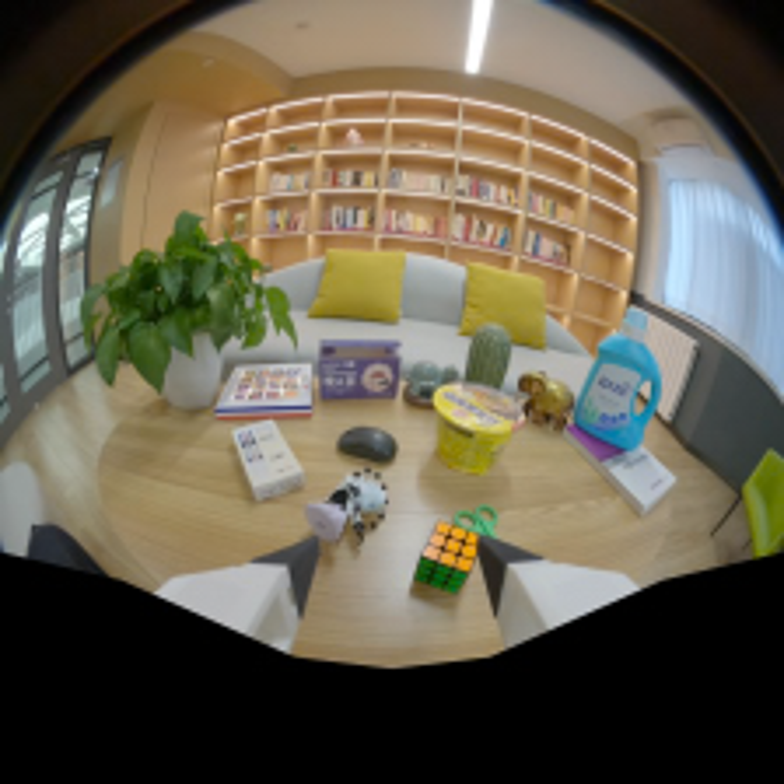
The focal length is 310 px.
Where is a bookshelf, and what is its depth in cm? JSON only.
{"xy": [421, 176], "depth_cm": 202.7}
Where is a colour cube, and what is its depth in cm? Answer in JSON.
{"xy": [446, 558], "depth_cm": 26.5}
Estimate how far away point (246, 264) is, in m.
0.540
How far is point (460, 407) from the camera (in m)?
0.437
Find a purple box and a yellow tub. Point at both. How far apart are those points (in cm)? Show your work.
Purple box: pixel (358, 369), depth ≈ 60.0 cm
Yellow tub: pixel (477, 428), depth ≈ 39.6 cm
Offset across the image ≈ 20.4 cm
Depth offset = 60.0 - 39.6 = 20.4 cm
Straight-line distance = √(offset across the image² + depth offset²) = √(20.4² + 20.4²) = 28.8 cm
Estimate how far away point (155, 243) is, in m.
1.465
